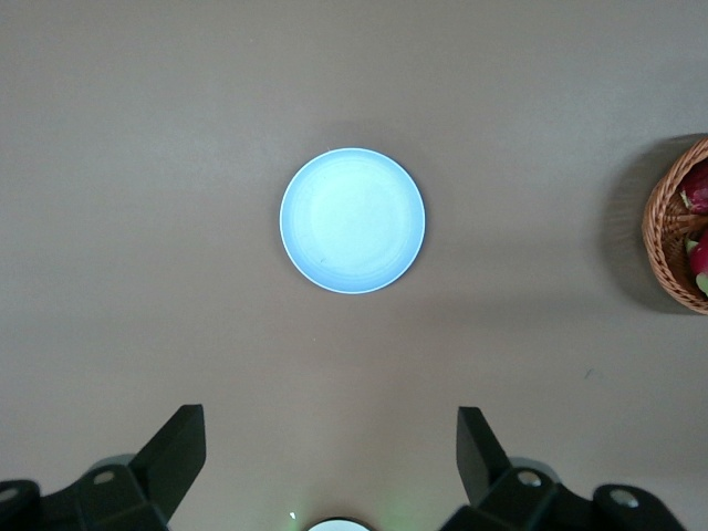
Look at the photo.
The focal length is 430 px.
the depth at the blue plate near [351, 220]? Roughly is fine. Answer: 60 cm
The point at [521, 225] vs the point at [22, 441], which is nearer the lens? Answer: the point at [521, 225]
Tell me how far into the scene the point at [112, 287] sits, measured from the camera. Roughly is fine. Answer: 64 cm
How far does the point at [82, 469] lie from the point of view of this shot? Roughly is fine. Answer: 70 cm
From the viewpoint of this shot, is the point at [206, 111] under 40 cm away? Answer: no
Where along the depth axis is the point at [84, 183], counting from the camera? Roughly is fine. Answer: 61 cm
